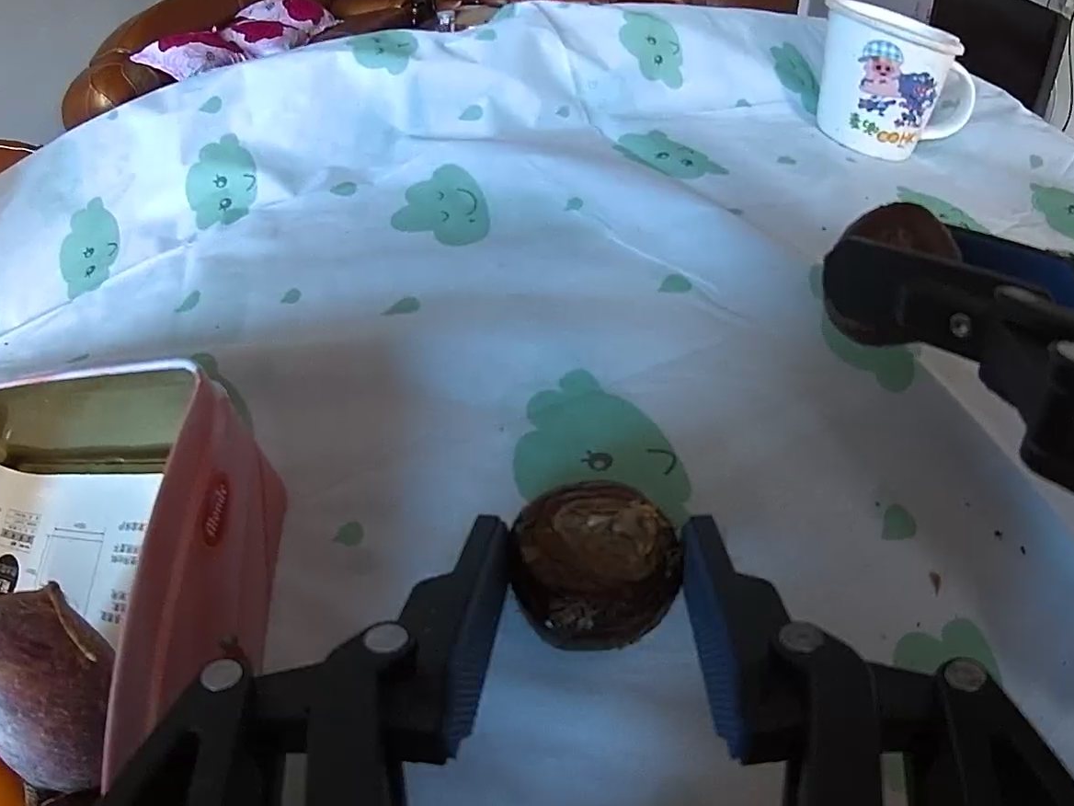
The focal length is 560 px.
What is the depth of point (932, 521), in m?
0.141
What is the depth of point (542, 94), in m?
0.300
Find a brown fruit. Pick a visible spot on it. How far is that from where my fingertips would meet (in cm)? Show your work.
Where the fingertips would meet: pixel (593, 537), depth ≈ 13.1 cm
Brown fruit: pixel (597, 564), depth ≈ 10.6 cm
Ahead = object depth - fingertip depth = 10.6 - 13.1 = -2.5 cm
Right of the fingertips ≈ 0.1 cm
Down from the fingertips ≈ -0.1 cm
Straight-line distance = sqrt(ahead^2 + right^2 + down^2) = sqrt((-2.5)^2 + 0.1^2 + (-0.1)^2) = 2.5 cm
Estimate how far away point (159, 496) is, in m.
0.084
